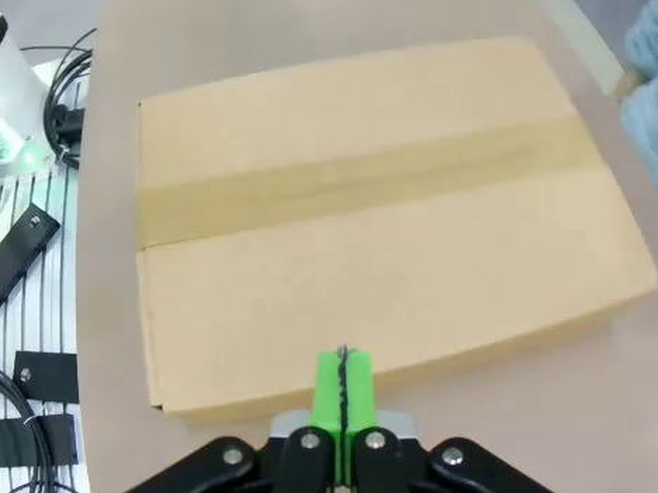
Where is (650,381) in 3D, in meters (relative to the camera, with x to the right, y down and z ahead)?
(0.262, 0.109, 0.349)

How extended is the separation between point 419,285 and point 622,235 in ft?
0.47

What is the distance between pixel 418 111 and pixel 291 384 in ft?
0.69

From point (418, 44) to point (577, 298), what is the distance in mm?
348

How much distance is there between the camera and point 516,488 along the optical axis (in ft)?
0.29

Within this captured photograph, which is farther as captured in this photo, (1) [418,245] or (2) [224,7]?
(2) [224,7]

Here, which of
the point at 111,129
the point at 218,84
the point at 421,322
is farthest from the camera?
the point at 111,129

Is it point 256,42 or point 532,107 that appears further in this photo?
point 256,42

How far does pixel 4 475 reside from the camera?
0.50 m

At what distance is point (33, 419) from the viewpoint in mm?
515

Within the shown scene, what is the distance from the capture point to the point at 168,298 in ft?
1.03

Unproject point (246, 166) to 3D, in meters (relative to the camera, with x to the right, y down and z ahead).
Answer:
(-0.057, -0.056, 0.350)

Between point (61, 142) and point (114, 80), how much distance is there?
15.4cm

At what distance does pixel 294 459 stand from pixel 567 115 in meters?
0.34

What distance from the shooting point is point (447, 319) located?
0.953 feet

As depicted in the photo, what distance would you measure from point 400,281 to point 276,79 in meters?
0.19

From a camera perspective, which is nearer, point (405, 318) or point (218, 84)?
point (405, 318)

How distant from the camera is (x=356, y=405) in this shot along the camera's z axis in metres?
0.13

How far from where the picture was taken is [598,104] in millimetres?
465

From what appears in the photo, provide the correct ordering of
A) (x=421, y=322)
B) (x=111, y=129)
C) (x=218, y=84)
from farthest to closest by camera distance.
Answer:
1. (x=111, y=129)
2. (x=218, y=84)
3. (x=421, y=322)

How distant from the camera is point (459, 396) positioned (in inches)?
14.45

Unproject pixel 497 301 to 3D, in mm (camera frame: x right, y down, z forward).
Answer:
(100, 32, 292)

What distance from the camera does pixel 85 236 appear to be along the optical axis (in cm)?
46.4
